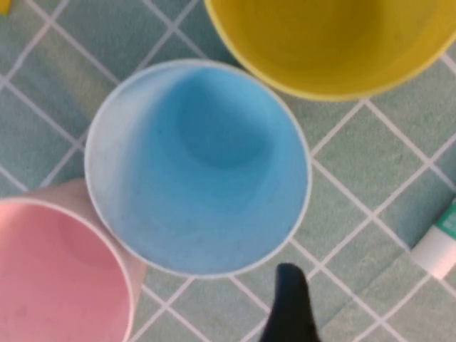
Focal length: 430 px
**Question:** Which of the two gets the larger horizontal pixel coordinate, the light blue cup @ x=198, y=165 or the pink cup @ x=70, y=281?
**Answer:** the light blue cup

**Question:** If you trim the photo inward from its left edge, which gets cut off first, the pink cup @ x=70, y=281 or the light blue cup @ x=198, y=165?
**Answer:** the pink cup

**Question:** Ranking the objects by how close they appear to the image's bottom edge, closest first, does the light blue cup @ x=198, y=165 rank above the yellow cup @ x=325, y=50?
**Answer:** yes

